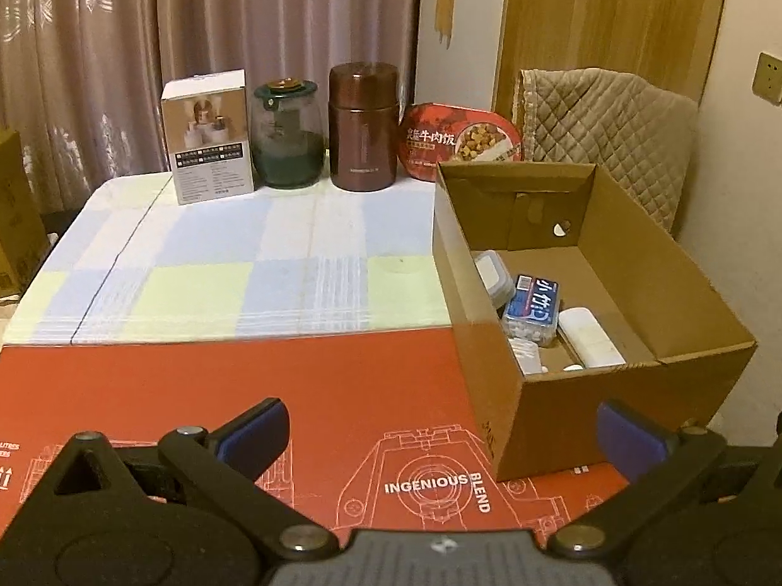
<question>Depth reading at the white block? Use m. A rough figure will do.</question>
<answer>0.47 meters.</answer>
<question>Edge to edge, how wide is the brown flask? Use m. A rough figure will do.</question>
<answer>0.11 meters.</answer>
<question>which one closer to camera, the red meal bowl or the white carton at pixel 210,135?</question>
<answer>The white carton.</answer>
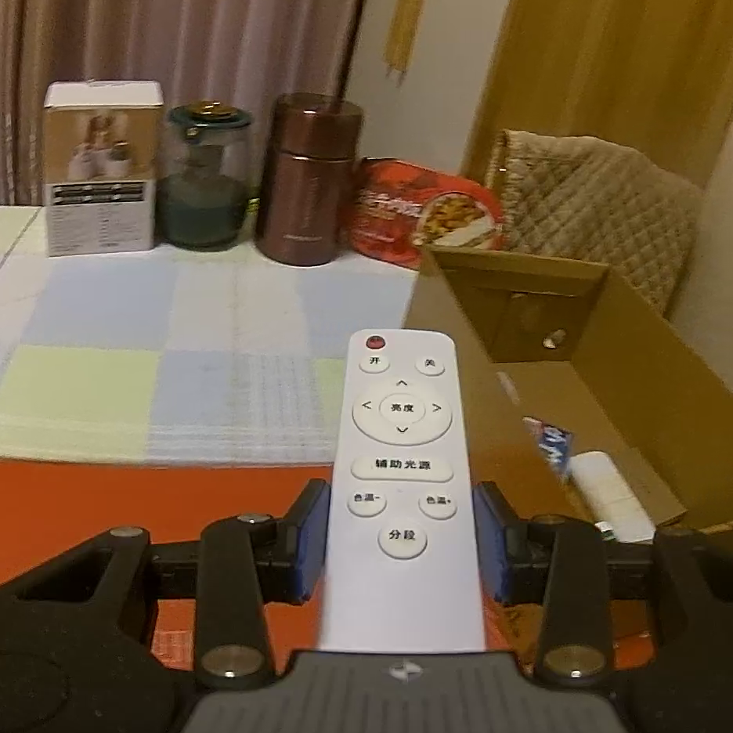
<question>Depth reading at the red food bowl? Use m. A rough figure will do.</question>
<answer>0.73 meters.</answer>
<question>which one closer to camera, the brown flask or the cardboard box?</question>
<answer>The cardboard box.</answer>
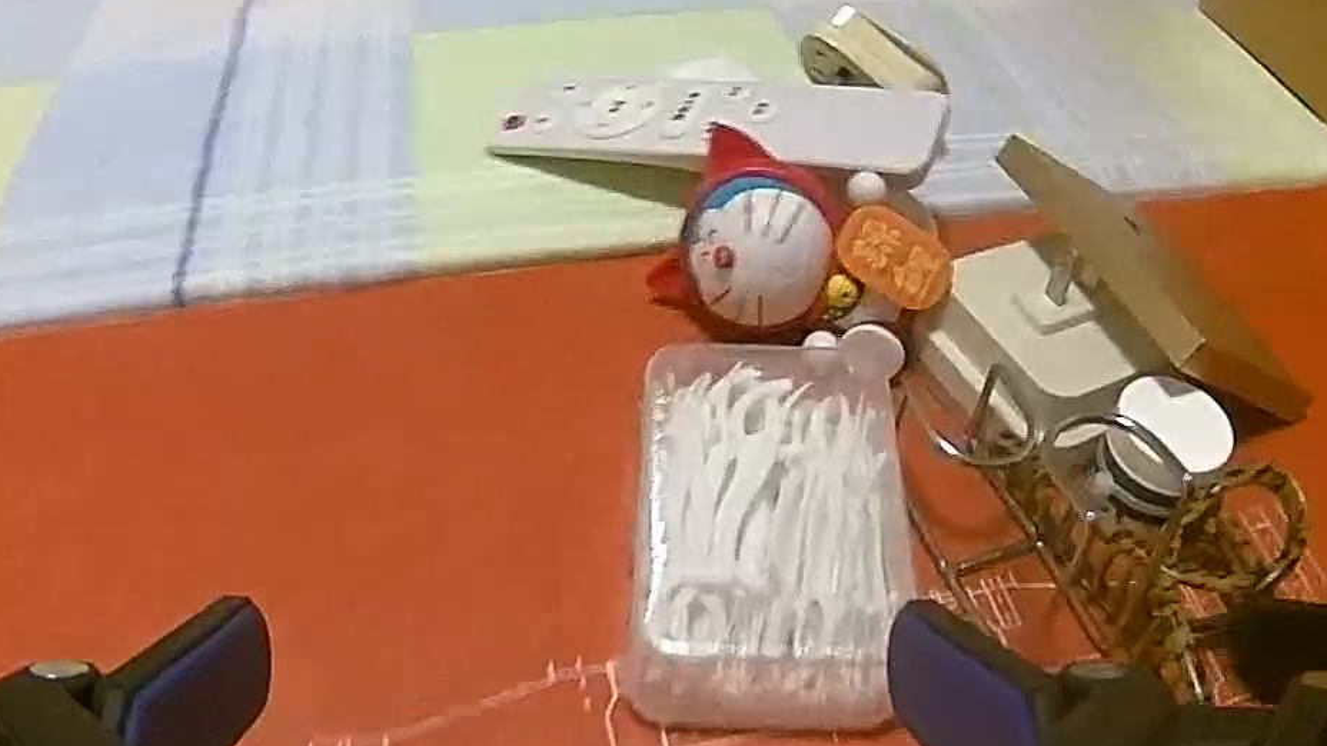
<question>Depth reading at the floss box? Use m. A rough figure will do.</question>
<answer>0.21 meters.</answer>
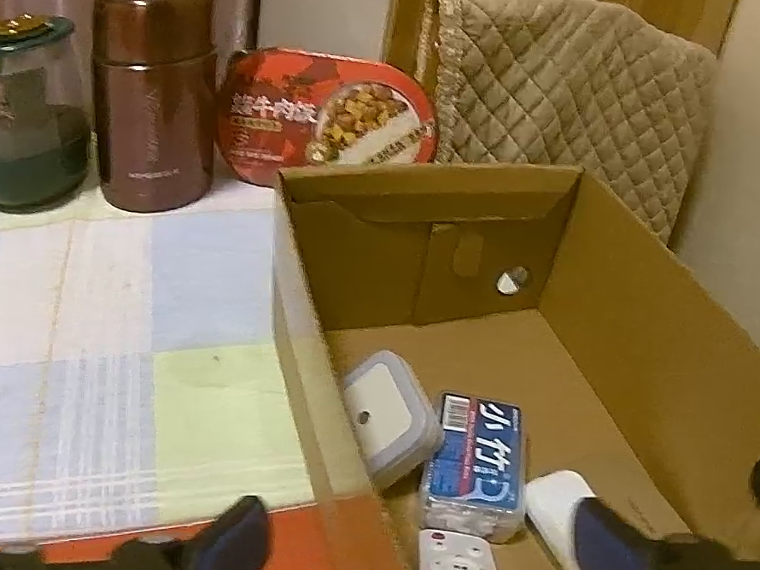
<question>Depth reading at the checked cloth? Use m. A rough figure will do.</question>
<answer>0.38 meters.</answer>
